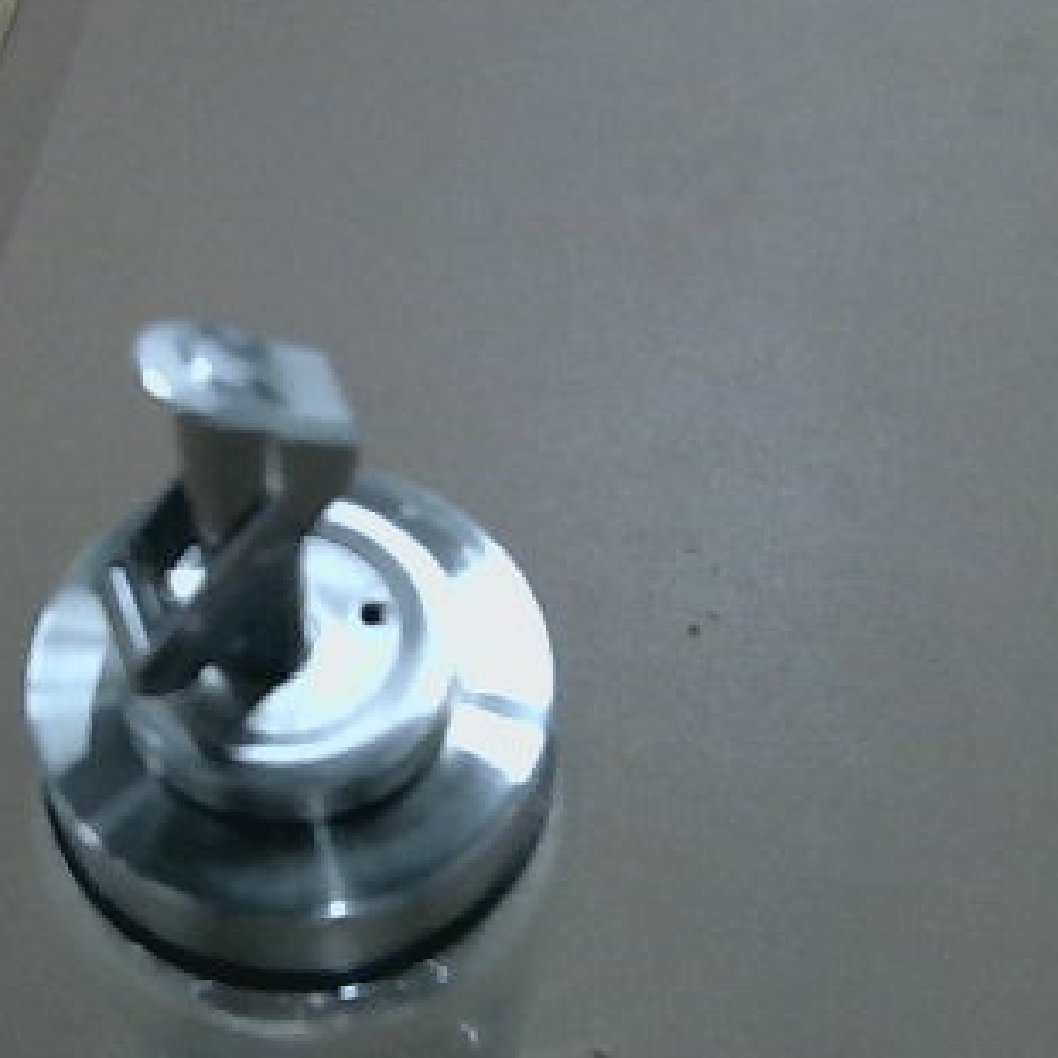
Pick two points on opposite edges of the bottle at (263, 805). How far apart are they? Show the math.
Actual size ≈ 4.9 cm
Opposite edges: (46, 805), (551, 805)
Size in the image = 551 - 46 = 505 px
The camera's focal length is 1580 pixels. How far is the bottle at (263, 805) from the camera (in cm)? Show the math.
Distance = focal length × actual size / size in the image = 1580 × 4.9 / 505 = 15.3 cm
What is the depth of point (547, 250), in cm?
39.3
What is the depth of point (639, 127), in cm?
41.2
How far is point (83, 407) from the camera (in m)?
0.372
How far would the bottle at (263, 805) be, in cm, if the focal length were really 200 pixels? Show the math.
Distance = focal length × actual size / size in the image = 200 × 4.9 / 505 = 1.9 cm
